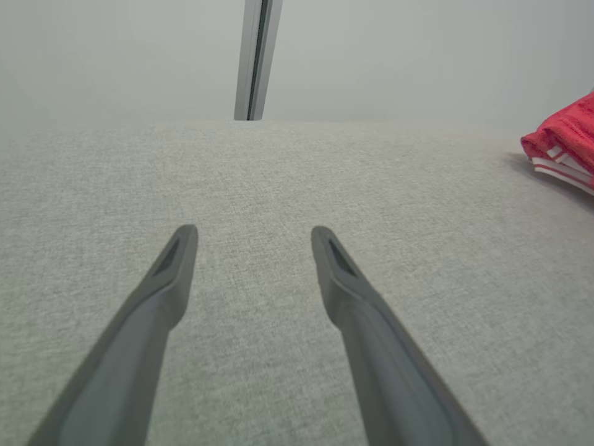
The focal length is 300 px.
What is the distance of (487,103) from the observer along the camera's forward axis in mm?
866

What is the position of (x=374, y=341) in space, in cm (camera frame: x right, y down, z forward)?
(1.7, 2.6, 6.9)

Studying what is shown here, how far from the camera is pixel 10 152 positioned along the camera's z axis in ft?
0.638

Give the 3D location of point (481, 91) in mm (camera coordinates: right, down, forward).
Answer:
(485, -347, 829)

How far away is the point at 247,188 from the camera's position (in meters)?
0.210

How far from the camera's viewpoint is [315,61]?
0.609 meters

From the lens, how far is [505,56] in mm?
779

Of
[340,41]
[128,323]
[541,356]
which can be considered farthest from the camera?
[340,41]

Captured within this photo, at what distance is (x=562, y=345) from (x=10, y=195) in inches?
12.66

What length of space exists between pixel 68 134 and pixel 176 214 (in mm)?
148

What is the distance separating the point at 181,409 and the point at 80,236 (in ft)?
0.341

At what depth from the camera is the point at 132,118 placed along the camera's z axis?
1.768 ft

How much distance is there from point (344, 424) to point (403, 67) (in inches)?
29.64

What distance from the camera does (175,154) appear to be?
0.231 metres

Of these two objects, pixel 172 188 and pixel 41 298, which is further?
pixel 172 188

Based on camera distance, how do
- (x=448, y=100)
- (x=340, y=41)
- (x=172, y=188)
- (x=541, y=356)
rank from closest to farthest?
(x=541, y=356), (x=172, y=188), (x=340, y=41), (x=448, y=100)

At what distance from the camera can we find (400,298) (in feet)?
0.541

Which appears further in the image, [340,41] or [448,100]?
[448,100]

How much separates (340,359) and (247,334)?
0.134ft

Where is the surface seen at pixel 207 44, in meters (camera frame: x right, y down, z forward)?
(-0.158, -0.317, 0.510)

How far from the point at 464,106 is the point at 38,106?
0.977 m

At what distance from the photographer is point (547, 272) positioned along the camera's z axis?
21.1 cm

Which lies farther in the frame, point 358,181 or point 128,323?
point 358,181
